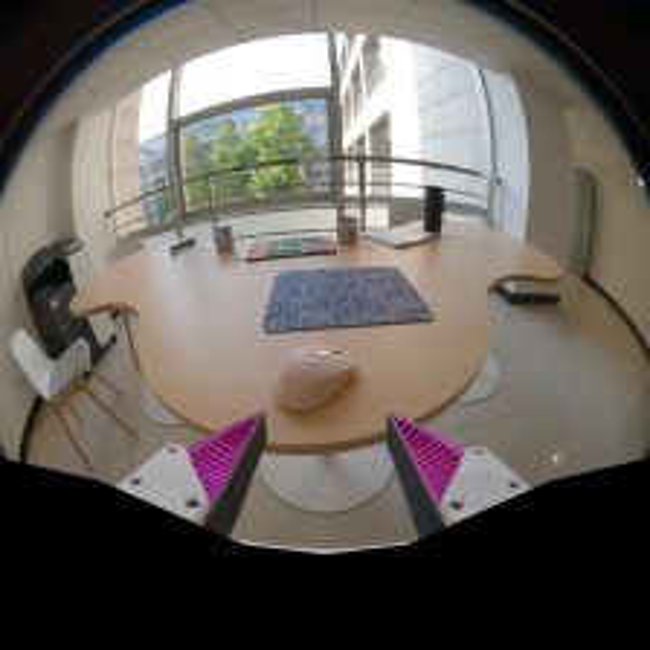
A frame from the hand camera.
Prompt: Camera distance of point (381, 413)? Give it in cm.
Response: That's 27.3 centimetres.

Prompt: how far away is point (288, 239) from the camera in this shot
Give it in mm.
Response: Close to 891 millimetres.

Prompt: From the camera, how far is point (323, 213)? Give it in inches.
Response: Point (323, 213) sits about 81.9 inches away.

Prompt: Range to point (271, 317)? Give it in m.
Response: About 0.449 metres.

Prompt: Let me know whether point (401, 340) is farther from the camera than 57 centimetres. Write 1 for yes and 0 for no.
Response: 0

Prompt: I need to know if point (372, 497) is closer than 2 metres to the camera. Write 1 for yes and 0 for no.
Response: 1

